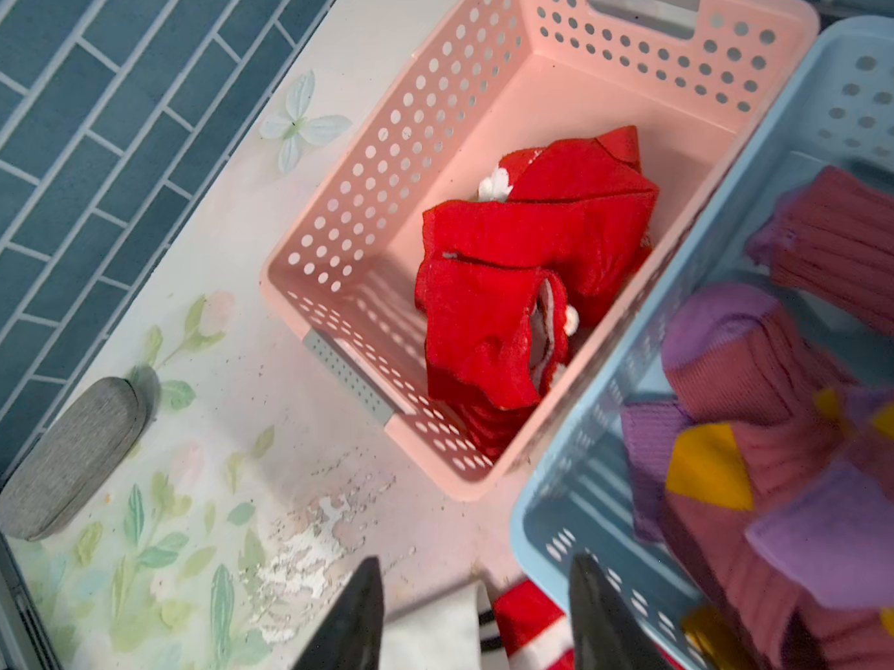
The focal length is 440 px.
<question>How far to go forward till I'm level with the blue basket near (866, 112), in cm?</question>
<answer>19.6 centimeters</answer>
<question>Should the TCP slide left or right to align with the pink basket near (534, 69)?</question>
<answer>Right</answer>
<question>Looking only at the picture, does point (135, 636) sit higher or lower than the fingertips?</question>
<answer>Lower</answer>
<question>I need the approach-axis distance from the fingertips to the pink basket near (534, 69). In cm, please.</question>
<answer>35.8 centimeters</answer>
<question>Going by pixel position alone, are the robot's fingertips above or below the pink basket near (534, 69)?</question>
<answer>Below</answer>
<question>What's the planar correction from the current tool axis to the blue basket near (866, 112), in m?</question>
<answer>Right by 0.214 meters; up by 0.079 meters</answer>
